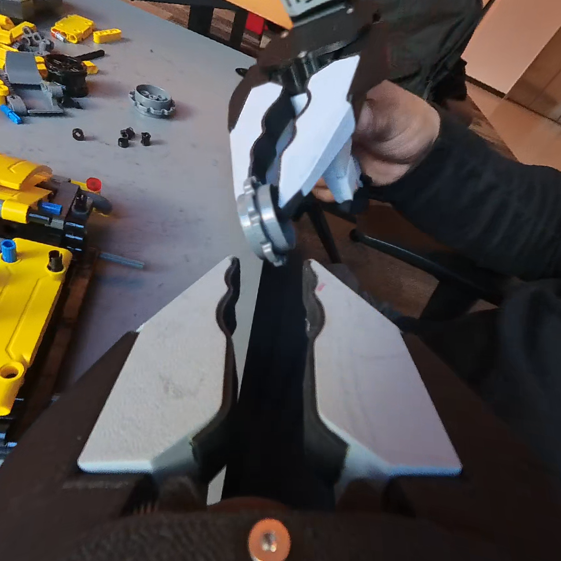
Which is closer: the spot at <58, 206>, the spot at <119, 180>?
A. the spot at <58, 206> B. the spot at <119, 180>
A
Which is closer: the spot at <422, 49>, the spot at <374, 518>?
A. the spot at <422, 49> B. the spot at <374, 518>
B
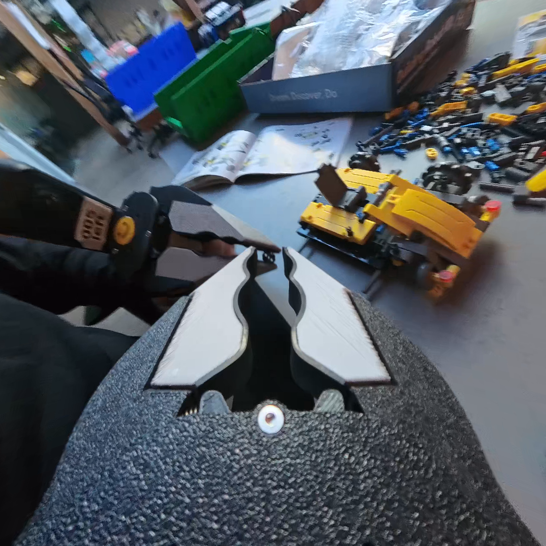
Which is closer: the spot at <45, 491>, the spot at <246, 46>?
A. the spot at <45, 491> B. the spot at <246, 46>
A
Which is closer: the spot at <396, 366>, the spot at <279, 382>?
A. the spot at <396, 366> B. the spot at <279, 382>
A
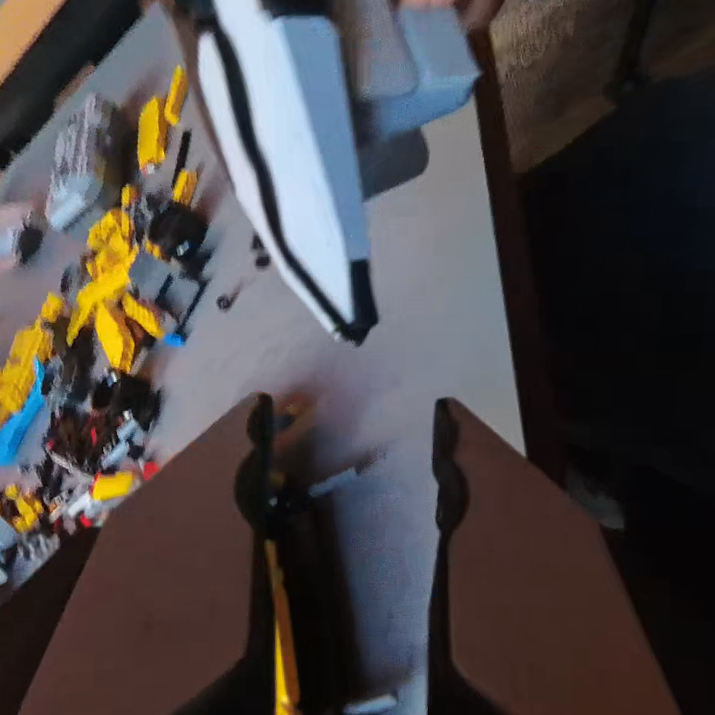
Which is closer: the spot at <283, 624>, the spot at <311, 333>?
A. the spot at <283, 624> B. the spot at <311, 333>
A
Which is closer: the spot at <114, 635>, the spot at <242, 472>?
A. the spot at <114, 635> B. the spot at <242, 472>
A
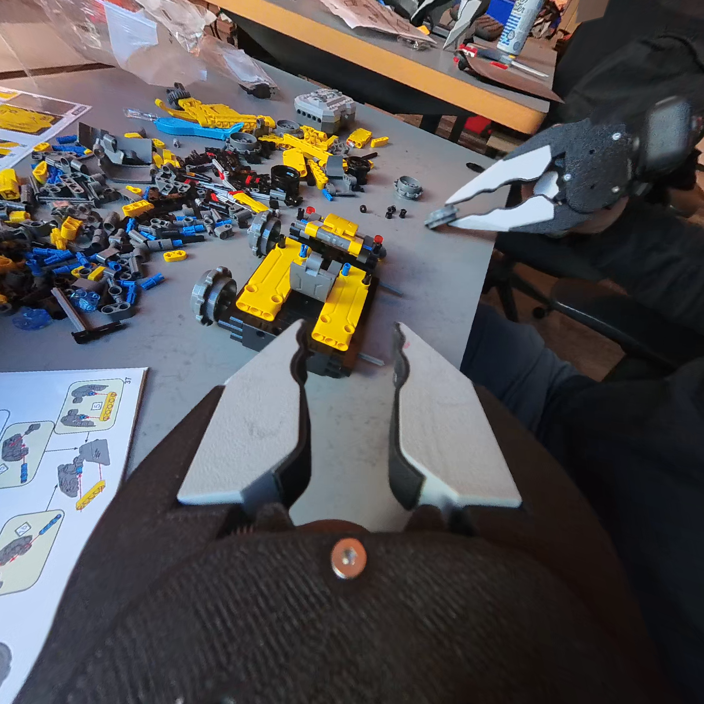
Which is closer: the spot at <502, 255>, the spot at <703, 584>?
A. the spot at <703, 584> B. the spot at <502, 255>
A
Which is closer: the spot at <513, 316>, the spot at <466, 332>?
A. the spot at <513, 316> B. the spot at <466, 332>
B
